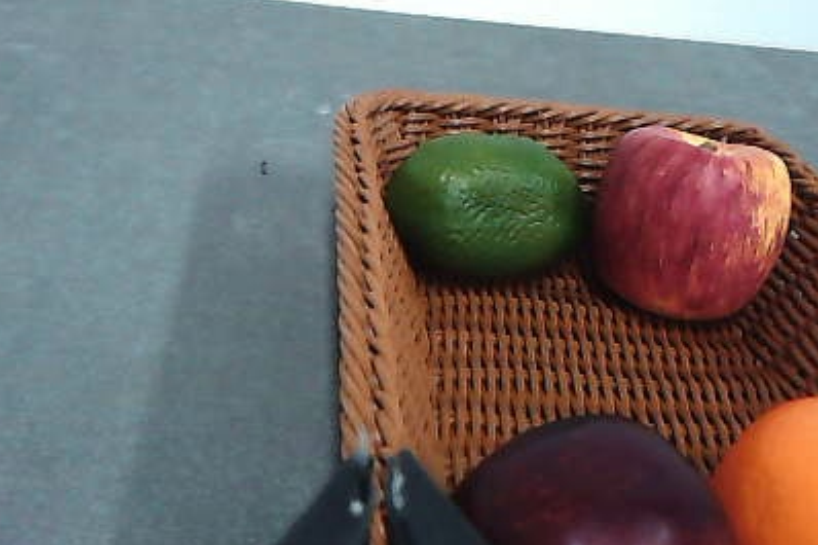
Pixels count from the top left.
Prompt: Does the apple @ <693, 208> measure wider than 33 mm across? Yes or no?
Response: Yes

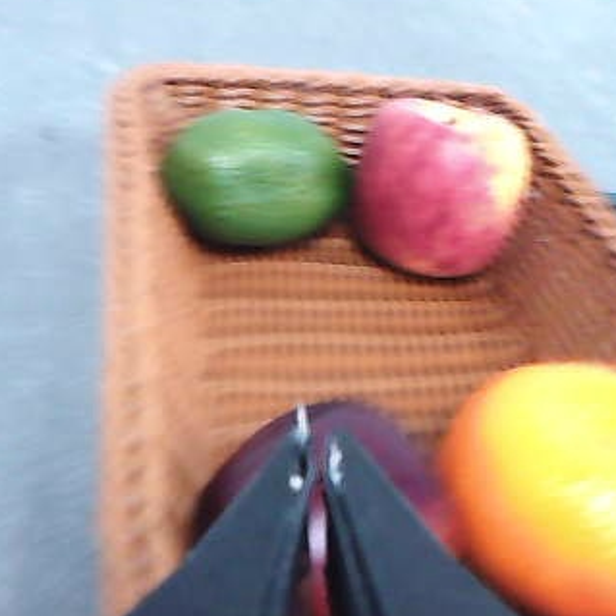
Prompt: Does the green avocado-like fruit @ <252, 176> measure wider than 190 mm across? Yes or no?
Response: No

